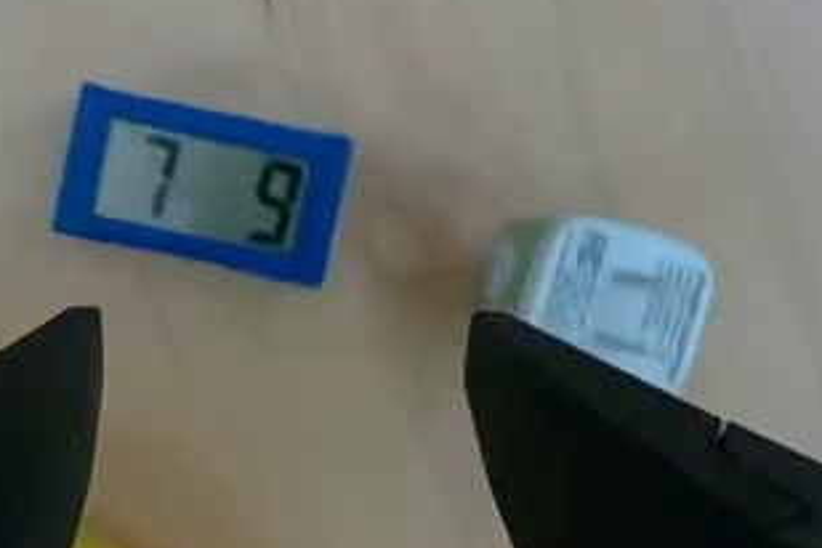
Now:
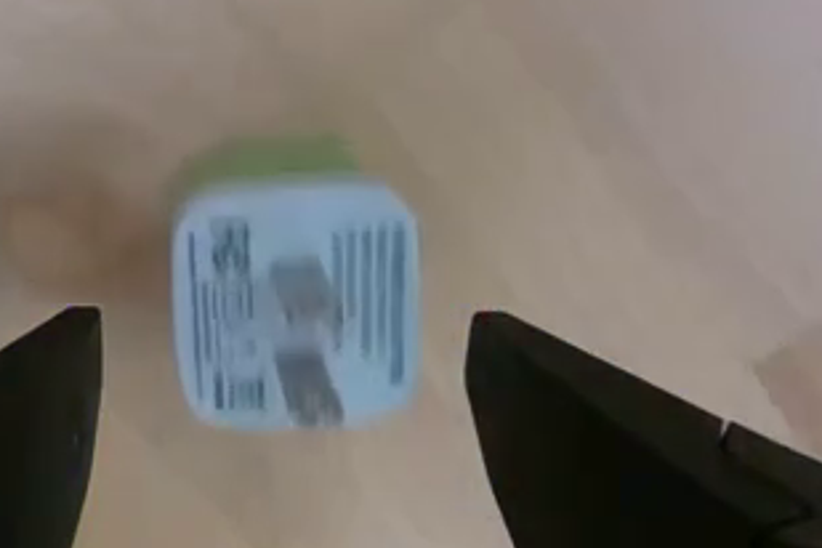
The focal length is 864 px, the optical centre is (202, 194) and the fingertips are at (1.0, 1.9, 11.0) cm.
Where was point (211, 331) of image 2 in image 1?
[555, 302]
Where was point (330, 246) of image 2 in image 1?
[655, 271]
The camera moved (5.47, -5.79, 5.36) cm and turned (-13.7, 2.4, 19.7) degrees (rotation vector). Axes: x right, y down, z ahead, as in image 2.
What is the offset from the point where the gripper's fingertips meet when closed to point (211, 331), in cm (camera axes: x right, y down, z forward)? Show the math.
Same point in image 1: (555, 302)
Lens distortion: small
Corrected for the turn = (555, 302) rotated by (13.7, -2.4, -19.7) degrees = (499, -21)
Parallax in y = -21 - 331 = -352 px
Pixels from centre = -21 - 194 = -215 px
Depth = (focal length * move down - pixels from centre * move ahead) / parallax = (864 * (-5.79) - (-215) * 5.36) / (-352) = (-5002.56 - (-1152.4)) / (-352) = -3850.16 / (-352) = 10.9 cm
Right of the camera = (x - centre x) * depth / focal length = (211 - 202) * 10.9 / 864 = 0.1 cm
Down from the camera = (y - centre y) * depth / focal length = (331 - 194) * 10.9 / 864 = 1.7 cm
From the fingertips = (right, down, depth) - fingertips = (0.1, 1.7, 10.9) - (1.0, 1.9, 11.0) = (-0.9, -0.2, -0.1) cm
Would the fingertips close on that exact spot? yes
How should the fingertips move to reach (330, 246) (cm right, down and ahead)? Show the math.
Same point in image 1: (655, 271)
Lens distortion: small
Corrected for the turn = (655, 271) rotated by (13.7, -2.4, -19.7) degrees = (586, -86)
Parallax in y = -86 - 246 = -332 px
Pixels from centre = -86 - 194 = -280 px
Depth = (focal length * move down - pixels from centre * move ahead) / parallax = (864 * (-5.79) - (-280) * 5.36) / (-332) = (-5002.56 - (-1500.8)) / (-332) = -3501.76 / (-332) = 10.5 cm
Right of the camera = (x - centre x) * depth / focal length = (330 - 202) * 10.5 / 864 = 1.6 cm
Down from the camera = (y - centre y) * depth / focal length = (246 - 194) * 10.5 / 864 = 0.6 cm
From the fingertips = (right, down, depth) - fingertips = (1.6, 0.6, 10.5) - (1.0, 1.9, 11.0) = (0.6, -1.3, -0.5) cm
Would the fingertips close on that exact spot? maybe
